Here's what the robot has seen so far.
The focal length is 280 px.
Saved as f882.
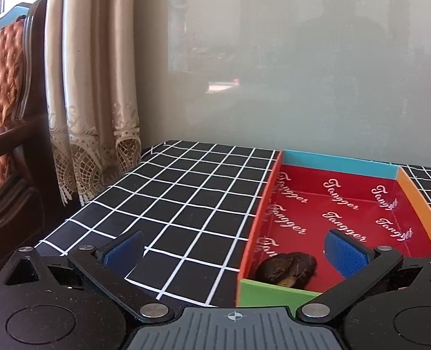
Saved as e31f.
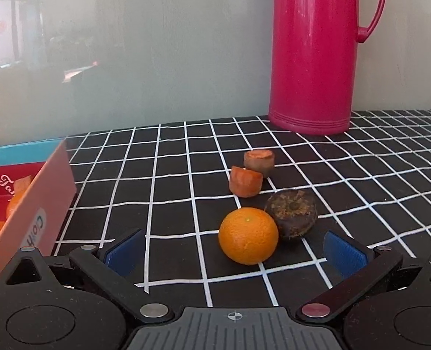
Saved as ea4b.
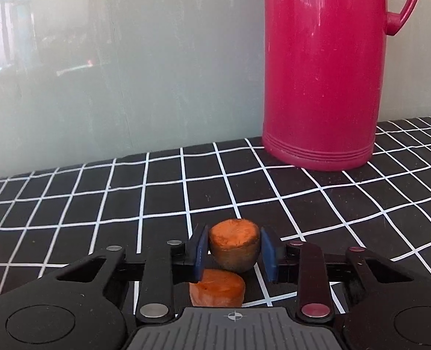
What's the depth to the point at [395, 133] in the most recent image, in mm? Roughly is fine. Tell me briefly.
That's 312 mm.
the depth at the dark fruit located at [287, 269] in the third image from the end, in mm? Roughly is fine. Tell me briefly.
187 mm from the camera.
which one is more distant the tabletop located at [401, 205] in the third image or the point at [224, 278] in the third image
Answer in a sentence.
The tabletop located at [401, 205] in the third image is further.
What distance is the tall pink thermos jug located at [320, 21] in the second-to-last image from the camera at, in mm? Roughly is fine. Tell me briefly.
The depth is 301 mm.
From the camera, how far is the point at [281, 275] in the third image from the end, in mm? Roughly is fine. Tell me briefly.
Approximately 187 mm.
